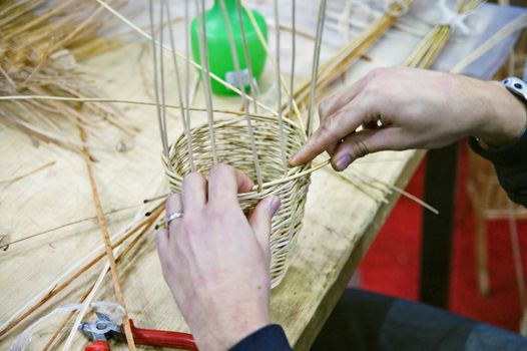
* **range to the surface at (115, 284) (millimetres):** 900
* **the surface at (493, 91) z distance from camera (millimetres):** 953
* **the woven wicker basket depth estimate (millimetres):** 946
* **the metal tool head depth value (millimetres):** 850
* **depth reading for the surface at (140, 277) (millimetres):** 932
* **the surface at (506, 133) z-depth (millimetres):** 963
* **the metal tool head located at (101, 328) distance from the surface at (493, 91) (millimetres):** 501
